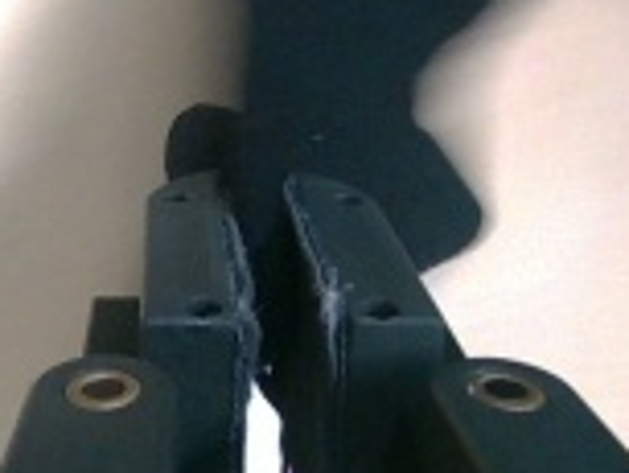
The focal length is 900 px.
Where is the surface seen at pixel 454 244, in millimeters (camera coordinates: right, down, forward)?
(27, 2, 184)

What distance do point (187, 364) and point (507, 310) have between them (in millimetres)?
119

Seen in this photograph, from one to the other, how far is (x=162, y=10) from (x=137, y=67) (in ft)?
0.048

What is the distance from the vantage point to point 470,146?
19.6 cm

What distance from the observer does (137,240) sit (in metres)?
0.145

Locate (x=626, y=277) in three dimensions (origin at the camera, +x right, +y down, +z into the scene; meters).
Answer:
(0.067, 0.009, 0.209)

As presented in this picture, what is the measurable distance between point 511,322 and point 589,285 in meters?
0.026

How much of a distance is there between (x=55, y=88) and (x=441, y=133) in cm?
8.3

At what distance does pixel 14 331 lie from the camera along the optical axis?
5.03 inches

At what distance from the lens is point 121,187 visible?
146 millimetres

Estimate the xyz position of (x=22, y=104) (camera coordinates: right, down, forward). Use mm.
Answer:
(-48, -22, 141)

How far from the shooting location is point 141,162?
0.150m

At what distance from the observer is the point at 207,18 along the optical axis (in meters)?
0.169

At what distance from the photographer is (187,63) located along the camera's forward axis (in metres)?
0.162

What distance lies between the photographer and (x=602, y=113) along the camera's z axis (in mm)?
226

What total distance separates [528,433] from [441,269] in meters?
0.110

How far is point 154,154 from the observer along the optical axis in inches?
5.97

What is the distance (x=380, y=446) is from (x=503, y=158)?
0.131m
